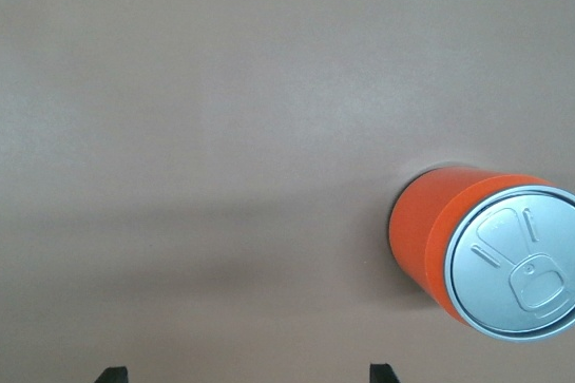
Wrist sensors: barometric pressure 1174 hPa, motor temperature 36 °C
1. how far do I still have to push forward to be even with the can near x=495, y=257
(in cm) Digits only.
24.7
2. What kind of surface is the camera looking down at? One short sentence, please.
It is a plain, smooth, greyish-beige surface with soft shadows across it.
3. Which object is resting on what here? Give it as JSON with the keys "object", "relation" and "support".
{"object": "orange can", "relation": "on", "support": "plain greyish-beige surface"}
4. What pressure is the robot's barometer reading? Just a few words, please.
1174 hPa
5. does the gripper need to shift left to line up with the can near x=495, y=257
nope
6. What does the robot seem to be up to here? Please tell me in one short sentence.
It seems to be getting ready to pick up an orange can.
